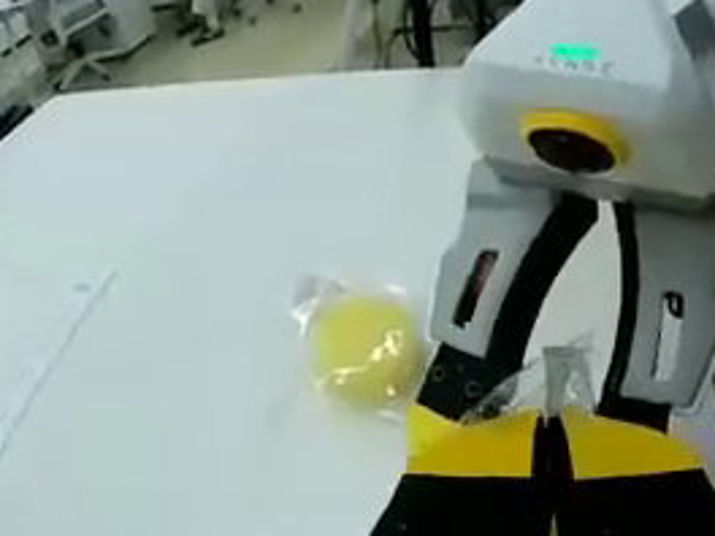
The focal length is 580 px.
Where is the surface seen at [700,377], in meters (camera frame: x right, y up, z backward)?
(0.097, -0.037, -0.146)

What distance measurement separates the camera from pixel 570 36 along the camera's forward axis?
112 millimetres

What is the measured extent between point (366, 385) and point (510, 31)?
30.2 cm

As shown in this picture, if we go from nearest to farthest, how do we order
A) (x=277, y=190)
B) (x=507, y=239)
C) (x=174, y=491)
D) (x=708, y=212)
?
(x=708, y=212) < (x=507, y=239) < (x=174, y=491) < (x=277, y=190)

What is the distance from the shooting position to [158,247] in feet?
2.01

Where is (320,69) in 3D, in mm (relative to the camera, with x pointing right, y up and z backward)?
(-220, 999, -2848)

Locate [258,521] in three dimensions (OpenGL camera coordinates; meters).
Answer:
(-0.077, -0.170, -0.360)

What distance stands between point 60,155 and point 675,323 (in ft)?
3.12

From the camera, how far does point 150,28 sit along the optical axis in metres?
3.94

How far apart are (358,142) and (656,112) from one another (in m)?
0.59

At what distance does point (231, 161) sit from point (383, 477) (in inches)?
18.67

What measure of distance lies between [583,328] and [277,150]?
1.475ft

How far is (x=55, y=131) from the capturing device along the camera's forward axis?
960 millimetres

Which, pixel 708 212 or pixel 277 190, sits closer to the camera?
pixel 708 212

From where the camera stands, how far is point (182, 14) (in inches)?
159.50

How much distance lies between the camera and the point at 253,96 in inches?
33.60

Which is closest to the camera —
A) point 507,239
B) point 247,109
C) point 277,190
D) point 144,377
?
point 507,239

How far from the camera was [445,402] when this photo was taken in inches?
7.20

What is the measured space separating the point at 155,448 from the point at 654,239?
1.308ft

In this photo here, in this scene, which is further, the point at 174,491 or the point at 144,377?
the point at 144,377

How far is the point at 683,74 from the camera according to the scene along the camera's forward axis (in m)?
0.10

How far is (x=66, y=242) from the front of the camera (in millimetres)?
664
